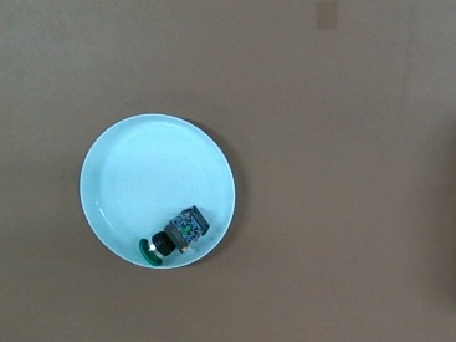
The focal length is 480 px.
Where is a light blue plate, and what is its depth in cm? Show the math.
Pixel: (153, 166)
Edge pixels: (80, 191), (234, 191)
Span in the image = 234 - 80 = 154 px
Actual span: about 18.4 cm
Distance = focal length * actual span / span in the image = 480 * 18.4 / 154 = 57.4 cm
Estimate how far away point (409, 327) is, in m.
0.595
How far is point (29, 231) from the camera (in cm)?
59.9
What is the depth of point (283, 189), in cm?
57.3
